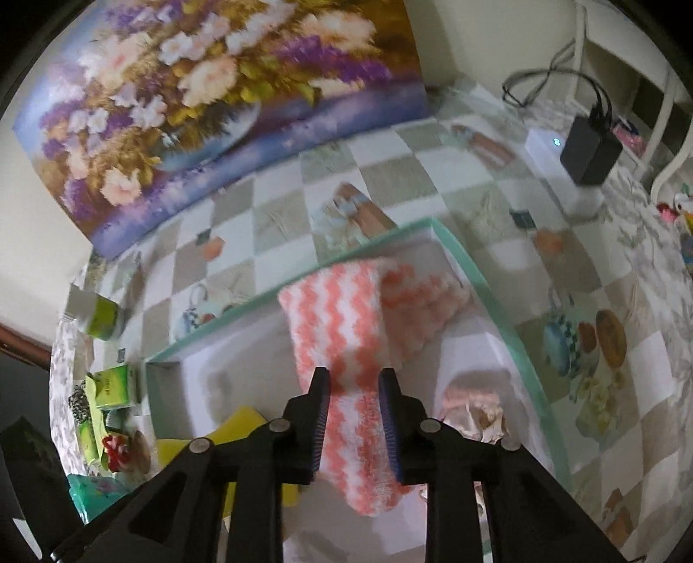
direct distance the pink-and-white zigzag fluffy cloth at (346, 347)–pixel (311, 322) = 0.027 m
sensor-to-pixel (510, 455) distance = 0.058 m
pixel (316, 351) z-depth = 0.142 m
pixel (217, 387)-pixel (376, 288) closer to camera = pixel (376, 288)
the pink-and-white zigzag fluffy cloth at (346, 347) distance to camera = 0.137 m
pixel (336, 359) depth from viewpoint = 0.137 m
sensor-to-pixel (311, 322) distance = 0.150 m
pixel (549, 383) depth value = 0.153 m
